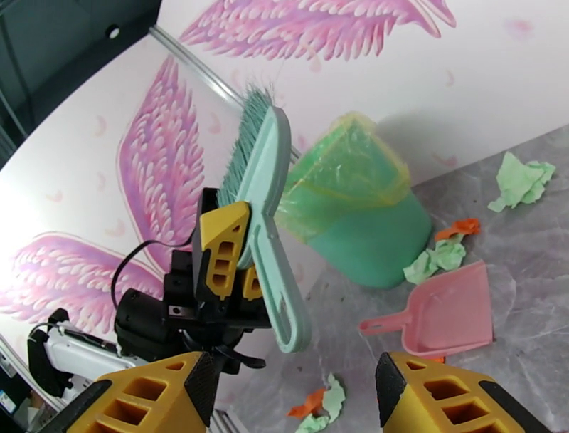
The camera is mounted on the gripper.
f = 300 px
**For a grab at the centre of this view, which way should the robot correct to get the pink dustpan, right or left?**
right

**In the camera image, does the pink dustpan fail to be on the gripper's left?**
yes

